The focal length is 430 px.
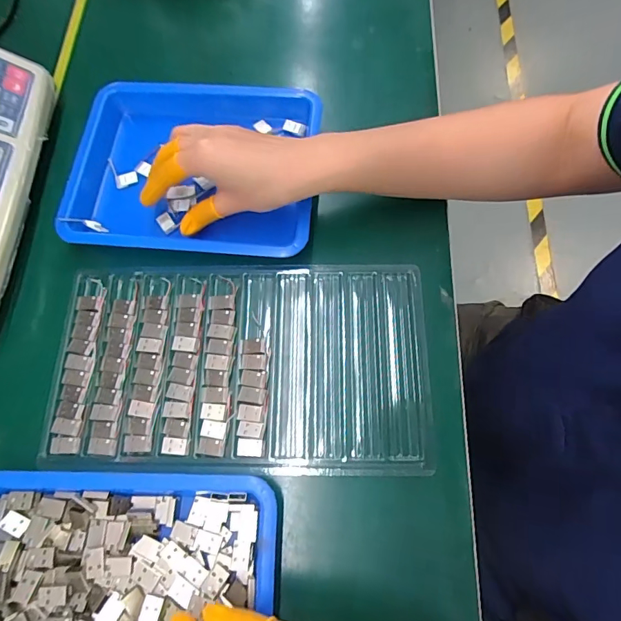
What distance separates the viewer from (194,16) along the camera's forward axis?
0.518 meters

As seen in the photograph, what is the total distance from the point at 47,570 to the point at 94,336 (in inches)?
6.54

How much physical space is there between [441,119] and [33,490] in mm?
407

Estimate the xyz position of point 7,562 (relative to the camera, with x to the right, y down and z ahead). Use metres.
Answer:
(-0.203, 0.168, 0.287)

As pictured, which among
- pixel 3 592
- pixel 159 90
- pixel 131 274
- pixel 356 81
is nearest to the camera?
pixel 3 592

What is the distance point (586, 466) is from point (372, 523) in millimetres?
152

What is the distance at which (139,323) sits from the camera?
0.351 meters

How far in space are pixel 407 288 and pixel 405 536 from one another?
18.6 centimetres

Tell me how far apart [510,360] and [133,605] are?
1.071 ft

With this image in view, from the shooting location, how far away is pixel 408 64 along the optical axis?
472mm

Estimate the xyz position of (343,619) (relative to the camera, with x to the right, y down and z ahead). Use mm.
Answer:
(23, 211, 292)

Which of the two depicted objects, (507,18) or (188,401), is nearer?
(188,401)

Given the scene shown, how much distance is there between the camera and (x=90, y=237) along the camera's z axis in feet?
1.177

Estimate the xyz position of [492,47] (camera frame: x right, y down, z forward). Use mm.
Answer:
(656, -947, 1546)

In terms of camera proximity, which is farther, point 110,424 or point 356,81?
point 356,81

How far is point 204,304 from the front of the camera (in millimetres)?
355

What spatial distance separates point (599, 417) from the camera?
213mm

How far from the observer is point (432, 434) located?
315mm

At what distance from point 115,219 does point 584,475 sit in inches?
15.58

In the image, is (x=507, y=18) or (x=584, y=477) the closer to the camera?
(x=584, y=477)

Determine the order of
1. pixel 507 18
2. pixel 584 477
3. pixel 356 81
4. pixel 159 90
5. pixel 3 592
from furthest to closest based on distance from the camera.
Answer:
pixel 507 18, pixel 356 81, pixel 159 90, pixel 3 592, pixel 584 477

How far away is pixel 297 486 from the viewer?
12.27 inches

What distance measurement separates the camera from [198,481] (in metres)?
0.293
